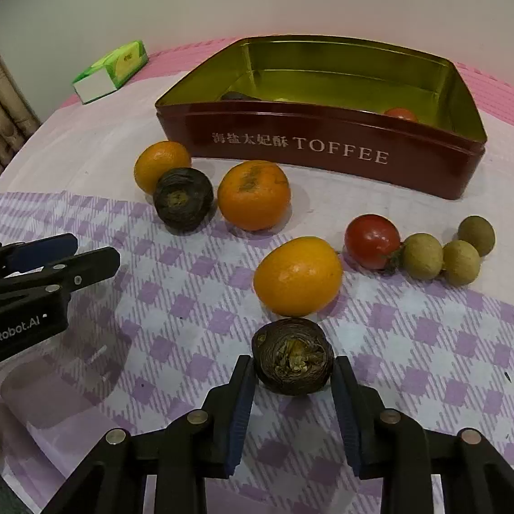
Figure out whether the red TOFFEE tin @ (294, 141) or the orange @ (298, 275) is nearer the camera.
The orange is closer.
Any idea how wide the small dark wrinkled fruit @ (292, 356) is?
1.3 inches, roughly.
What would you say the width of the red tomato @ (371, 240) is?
1.1 inches
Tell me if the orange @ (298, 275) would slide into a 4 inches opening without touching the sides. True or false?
true
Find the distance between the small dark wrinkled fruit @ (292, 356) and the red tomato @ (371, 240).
Roughly 2.5 inches.
